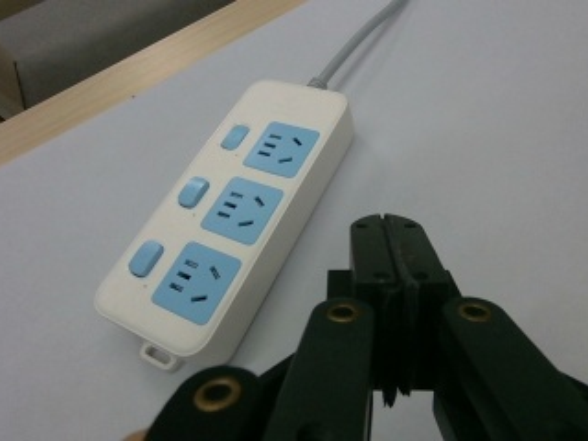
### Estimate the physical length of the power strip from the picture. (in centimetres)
17.5 centimeters.

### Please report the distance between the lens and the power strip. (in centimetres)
20.6 centimeters.

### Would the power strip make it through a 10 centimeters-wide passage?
Yes.

